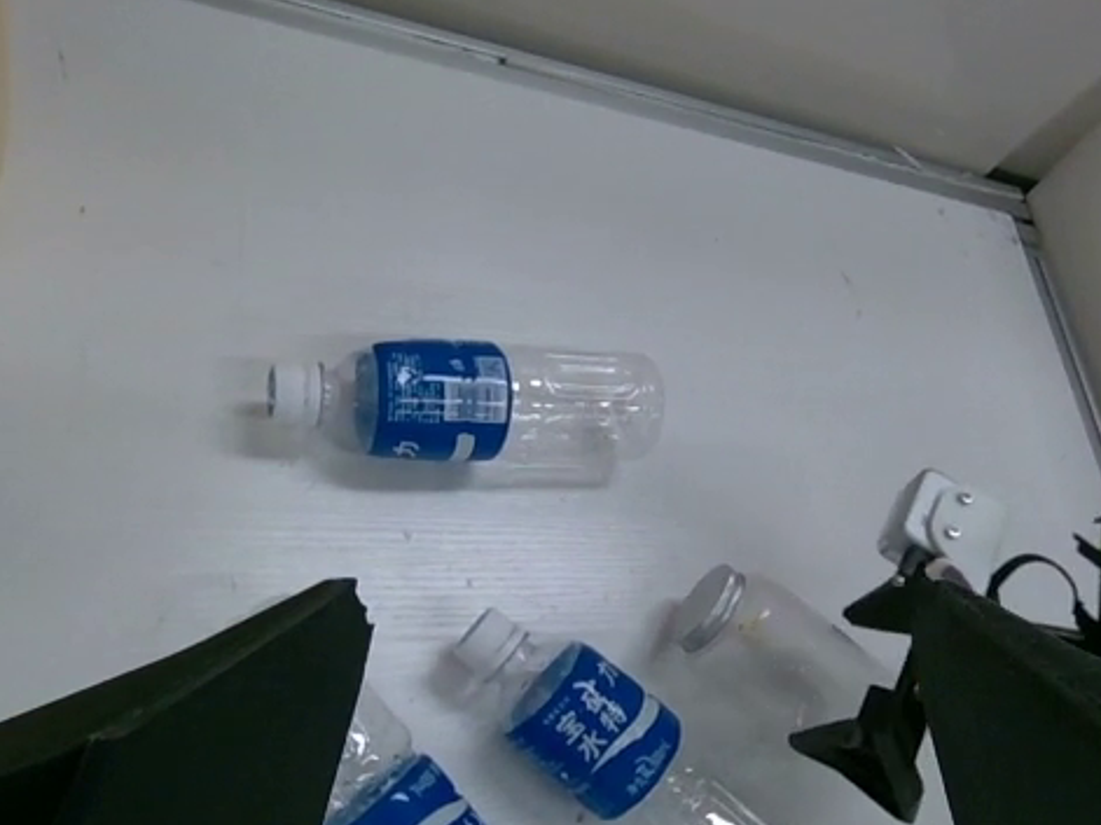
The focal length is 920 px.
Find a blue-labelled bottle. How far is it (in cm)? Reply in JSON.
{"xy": [573, 711], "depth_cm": 43.1}
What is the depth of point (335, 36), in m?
0.58
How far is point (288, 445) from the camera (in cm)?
46.8
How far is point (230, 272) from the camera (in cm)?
48.4
